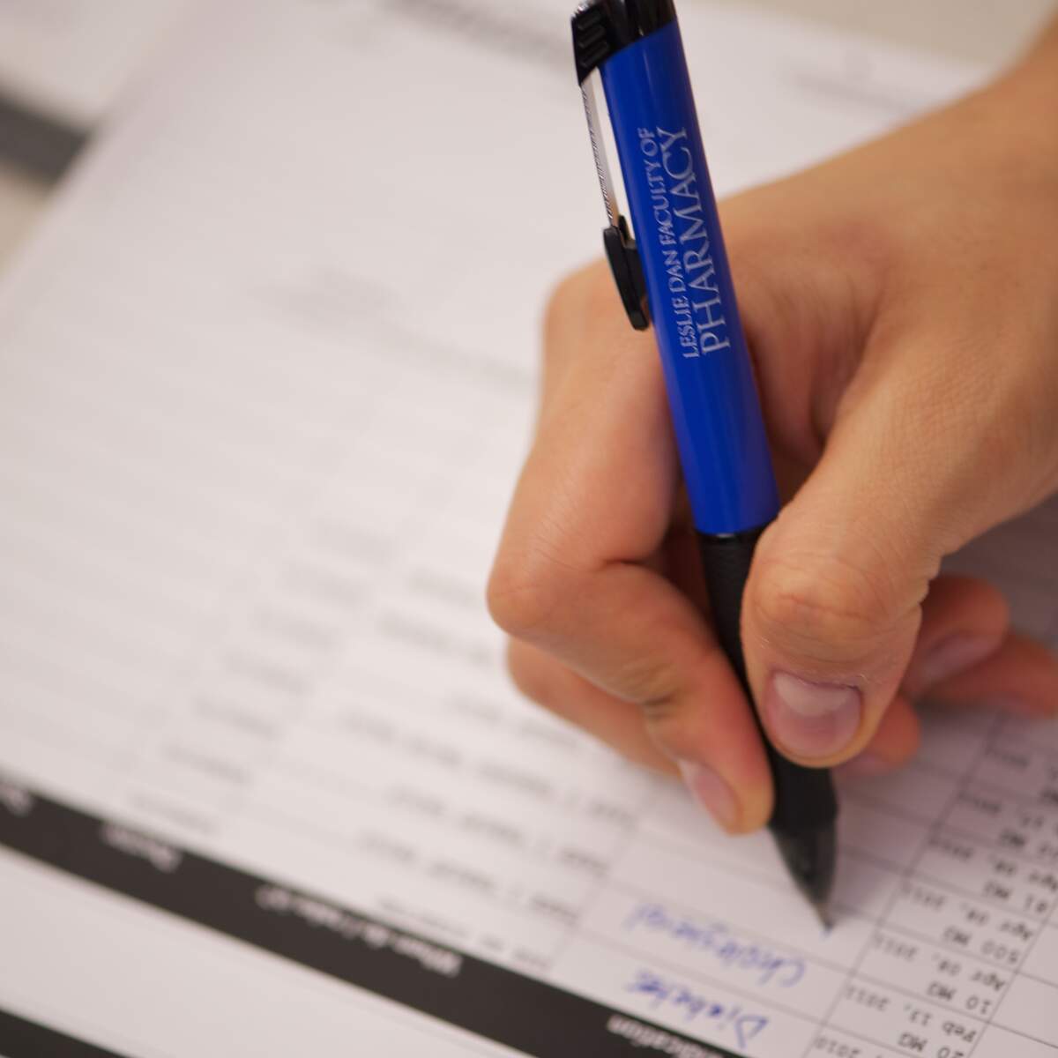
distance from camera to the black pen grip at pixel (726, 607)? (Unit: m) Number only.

0.266

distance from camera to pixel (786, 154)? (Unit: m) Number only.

0.357

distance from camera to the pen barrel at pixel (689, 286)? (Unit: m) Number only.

0.246

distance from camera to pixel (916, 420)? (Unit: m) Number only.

0.251

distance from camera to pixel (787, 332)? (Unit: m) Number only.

0.273

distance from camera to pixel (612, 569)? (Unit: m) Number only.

0.269

